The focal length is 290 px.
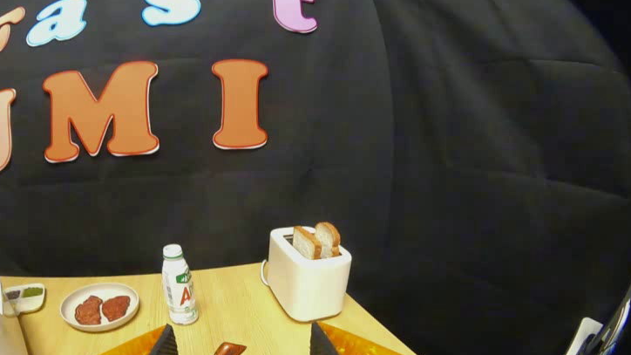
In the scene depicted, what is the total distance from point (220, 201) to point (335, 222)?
1.335 ft

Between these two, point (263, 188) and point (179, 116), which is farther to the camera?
point (263, 188)

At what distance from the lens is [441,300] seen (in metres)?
0.764

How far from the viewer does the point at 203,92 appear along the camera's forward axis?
0.724m

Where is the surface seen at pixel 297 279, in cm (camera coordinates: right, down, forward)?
(-2.7, 21.8, 49.9)

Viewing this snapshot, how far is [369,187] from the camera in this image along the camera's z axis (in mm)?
994

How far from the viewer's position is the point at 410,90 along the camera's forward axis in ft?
2.917

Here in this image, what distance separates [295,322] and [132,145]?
0.672 m

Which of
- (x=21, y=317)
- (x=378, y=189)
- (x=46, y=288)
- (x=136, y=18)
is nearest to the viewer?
(x=21, y=317)

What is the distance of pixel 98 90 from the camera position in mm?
579

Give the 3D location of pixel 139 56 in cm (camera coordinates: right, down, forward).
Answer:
(-47.0, -42.3, 62.2)

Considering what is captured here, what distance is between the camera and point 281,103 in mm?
829

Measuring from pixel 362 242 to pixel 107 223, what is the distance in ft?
2.881

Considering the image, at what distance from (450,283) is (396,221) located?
0.315 meters

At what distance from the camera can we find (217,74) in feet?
2.406

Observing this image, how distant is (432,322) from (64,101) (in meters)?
1.401

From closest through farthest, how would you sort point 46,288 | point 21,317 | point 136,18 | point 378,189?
point 21,317 → point 46,288 → point 136,18 → point 378,189

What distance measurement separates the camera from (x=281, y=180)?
866mm

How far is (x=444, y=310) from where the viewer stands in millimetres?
743

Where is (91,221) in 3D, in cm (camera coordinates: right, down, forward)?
(-64.8, 13.5, 61.7)

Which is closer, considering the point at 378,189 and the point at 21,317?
the point at 21,317

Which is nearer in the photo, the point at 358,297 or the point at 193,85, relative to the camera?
the point at 193,85

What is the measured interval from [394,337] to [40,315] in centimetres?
82.2
